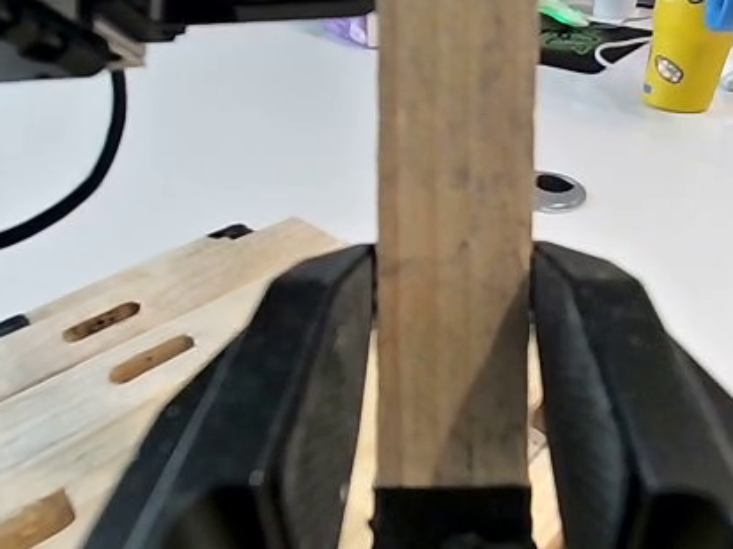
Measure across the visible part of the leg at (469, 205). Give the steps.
Actual size ≈ 2.5 cm
Edge pixels: (380, 205), (530, 206)
Apparent size = sqrt((530 - 380)^2 + (206 - 205)^2) = 150 px
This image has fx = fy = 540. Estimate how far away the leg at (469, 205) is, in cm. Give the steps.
Depth = focal length * actual size / apparent size = 540 * 2.5 / 150 = 9.0 cm
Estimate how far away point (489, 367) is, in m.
0.09
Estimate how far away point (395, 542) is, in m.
0.09
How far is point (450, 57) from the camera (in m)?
0.09
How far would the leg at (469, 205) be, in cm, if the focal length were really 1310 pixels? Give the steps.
Depth = focal length * actual size / apparent size = 1310 * 2.5 / 150 = 21.8 cm
